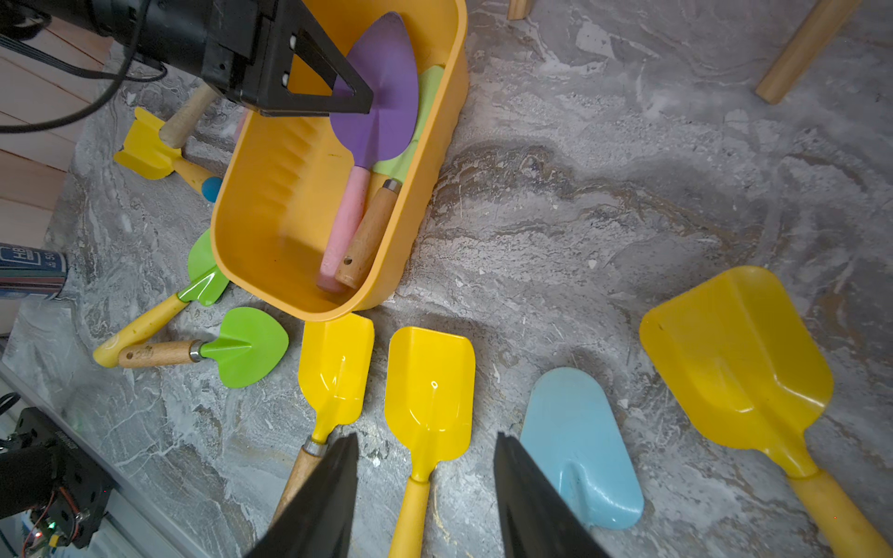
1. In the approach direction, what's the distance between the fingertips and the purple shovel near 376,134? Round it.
0.23 m
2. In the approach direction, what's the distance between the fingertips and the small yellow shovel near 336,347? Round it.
0.15 m
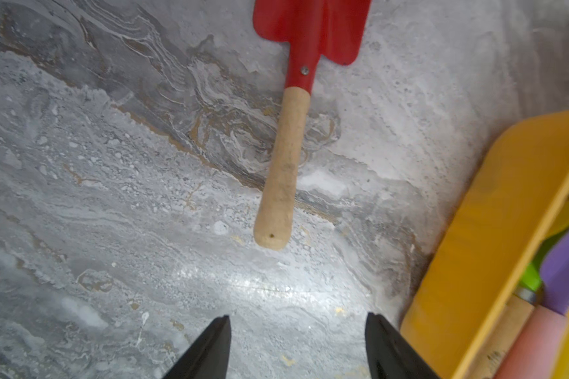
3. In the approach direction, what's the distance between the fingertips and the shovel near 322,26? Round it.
0.10 m
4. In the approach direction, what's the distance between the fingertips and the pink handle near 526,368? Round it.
0.03 m
